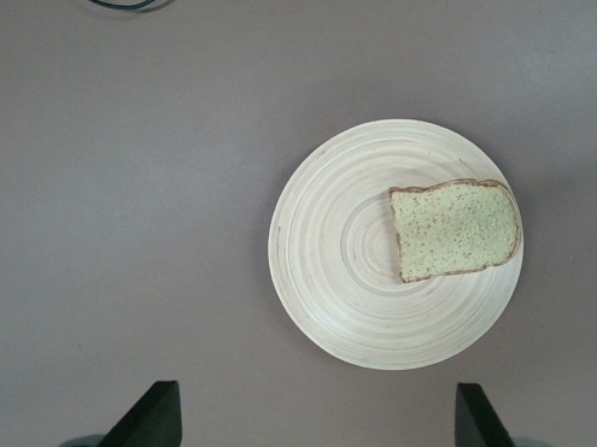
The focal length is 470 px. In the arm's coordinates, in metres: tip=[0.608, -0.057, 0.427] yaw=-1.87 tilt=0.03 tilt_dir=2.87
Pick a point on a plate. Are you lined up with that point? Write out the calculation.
Plate: pixel (333, 252)
Where the gripper would land: (339, 244)
Error right in the image ≈ -0.007 m
Error up in the image ≈ -0.010 m
Image right, in the arm's axes = (cos(yaw), sin(yaw)) = (cos(-1.87), sin(-1.87)) = (-0.295, -0.956)
Image up, in the arm's axes = (-sin(yaw), cos(yaw)) = (0.956, -0.295)
Move = error right × image right + error up × image up = -0.007 × (-0.295, -0.956) + (-0.010) × (0.956, -0.295) = (-0.007, 0.010) m
Goal = tip + move = (0.608, -0.057) + (-0.007, 0.010) = (0.601, -0.047) m
Length of the move = √((-0.007)² + 0.010²) = 0.012 m
Lined up (within 0.02 m)? 0.012 < 0.02, so yes
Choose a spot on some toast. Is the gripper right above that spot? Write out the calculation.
Toast: pixel (455, 229)
Where the gripper would land: (339, 244)
Error right in the image ≈ 0.139 m
Error up in the image ≈ 0.019 m
Image right, in the arm's axes = (cos(yaw), sin(yaw)) = (cos(-1.87), sin(-1.87)) = (-0.295, -0.956)
Image up, in the arm's axes = (-sin(yaw), cos(yaw)) = (0.956, -0.295)
Move = error right × image right + error up × image up = 0.139 × (-0.295, -0.956) + 0.019 × (0.956, -0.295) = (-0.023, -0.138) m
Goal = tip + move = (0.608, -0.057) + (-0.023, -0.138) = (0.585, -0.195) m
Length of the move = √((-0.023)² + (-0.138)²) = 0.140 m
Lined up (within 0.02 m)? 0.140 ≥ 0.02, so no
